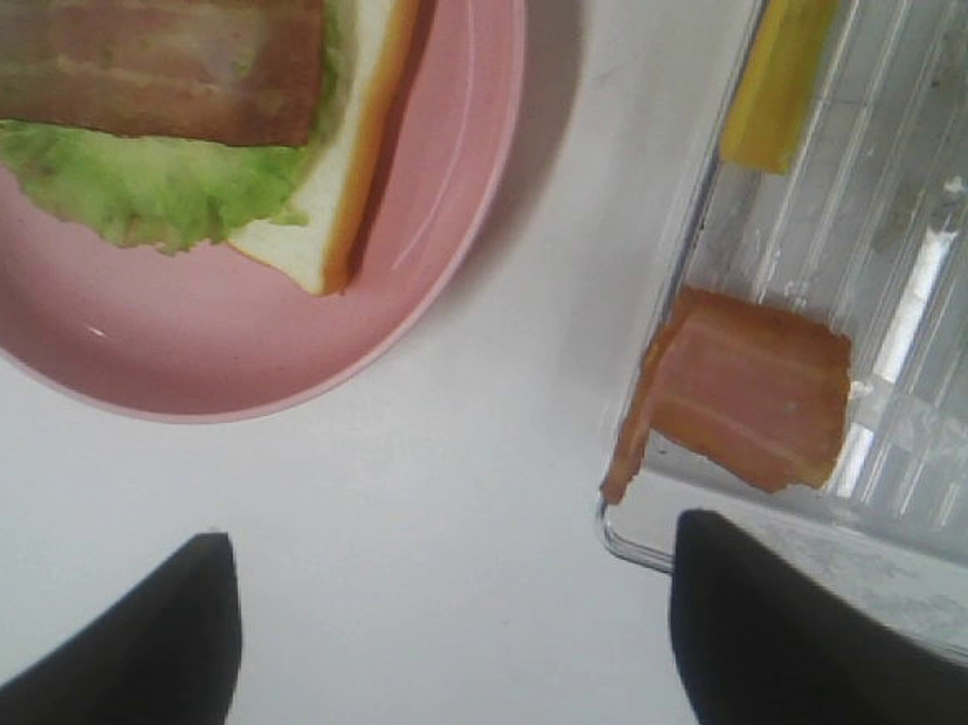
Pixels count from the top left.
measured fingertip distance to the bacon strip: 14 centimeters
